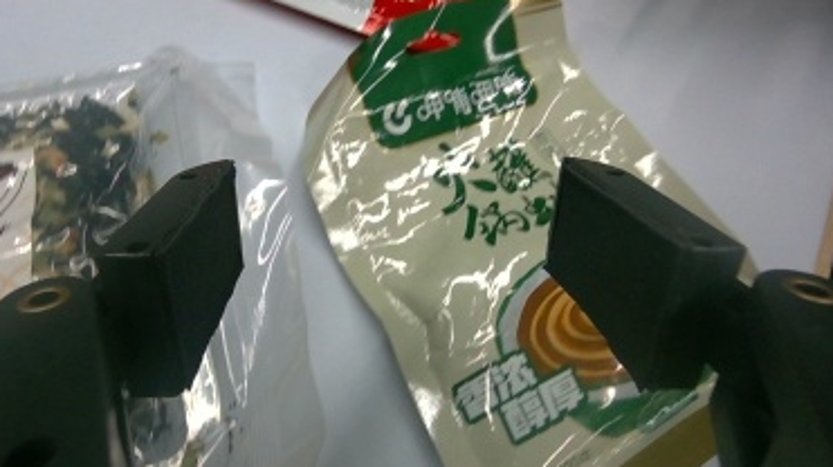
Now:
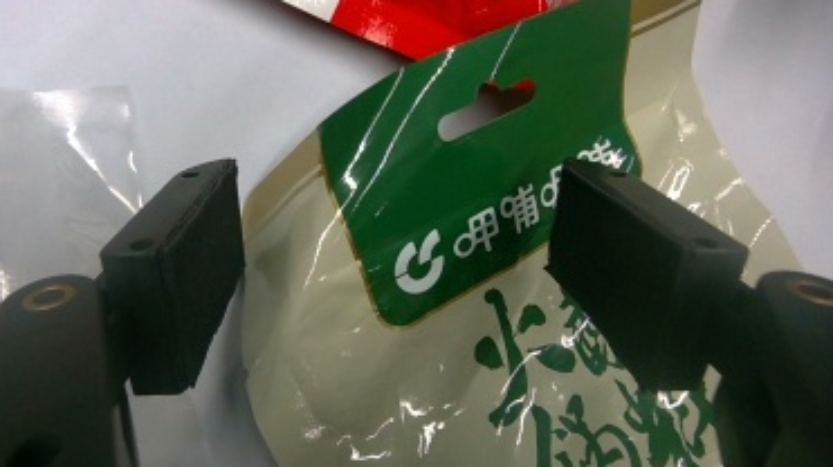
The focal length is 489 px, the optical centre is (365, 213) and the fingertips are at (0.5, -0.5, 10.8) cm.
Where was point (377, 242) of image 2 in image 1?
[373, 101]
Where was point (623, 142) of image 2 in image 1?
[523, 74]
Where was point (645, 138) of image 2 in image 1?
[538, 74]
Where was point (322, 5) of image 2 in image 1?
[357, 24]
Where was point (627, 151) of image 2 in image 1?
[526, 79]
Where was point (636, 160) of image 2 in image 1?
[533, 85]
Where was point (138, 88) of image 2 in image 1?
[257, 63]
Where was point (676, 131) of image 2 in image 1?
[561, 74]
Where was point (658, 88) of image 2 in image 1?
[547, 49]
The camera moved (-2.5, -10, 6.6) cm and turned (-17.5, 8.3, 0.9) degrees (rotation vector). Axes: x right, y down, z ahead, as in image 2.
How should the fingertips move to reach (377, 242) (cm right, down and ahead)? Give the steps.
Same point in image 1: (373, 101)
Lens distortion: small
Corrected for the turn = (373, 101) rotated by (17.5, -8.3, -0.9) degrees = (294, -76)
Disparity in y = -76 - 242 = -318 px
Pixels from centre = -76 - 213 = -289 px
Depth = (focal length · move down - pixels from centre · move ahead) / disparity = (489 · (-10) - (-289) · 6.6) / (-318) = (-4890 - (-1907.4)) / (-318) = -2982.6 / (-318) = 9.4 cm
Right of the camera = (x - centre x) · depth / focal length = (377 - 365) · 9.4 / 489 = 0.2 cm
Down from the camera = (y - centre y) · depth / focal length = (242 - 213) · 9.4 / 489 = 0.6 cm
Offset = (right, down, depth) - fingertips = (0.2, 0.6, 9.4) - (0.5, -0.5, 10.8) = (-0.3, 1.1, -1.4) cm
Would closing now pinch that exact spot? yes
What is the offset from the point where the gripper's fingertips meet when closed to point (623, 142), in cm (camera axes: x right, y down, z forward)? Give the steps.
Same point in image 1: (523, 74)
Lens distortion: small
Corrected for the turn = (523, 74) rotated by (17.5, -8.3, -0.9) degrees = (461, -102)
Disparity in y = -102 - 142 = -244 px
Pixels from centre = -102 - 213 = -315 px
Depth = (focal length · move down - pixels from centre · move ahead) / disparity = (489 · (-10) - (-315) · 6.6) / (-244) = (-4890 - (-2079)) / (-244) = -2811 / (-244) = 11.5 cm
Right of the camera = (x - centre x) · depth / focal length = (623 - 365) · 11.5 / 489 = 6.1 cm
Down from the camera = (y - centre y) · depth / focal length = (142 - 213) · 11.5 / 489 = -1.7 cm
Offset = (right, down, depth) - fingertips = (6.1, -1.7, 11.5) - (0.5, -0.5, 10.8) = (5.6, -1.2, 0.7) cm
Would closing now pinch that exact spot? no
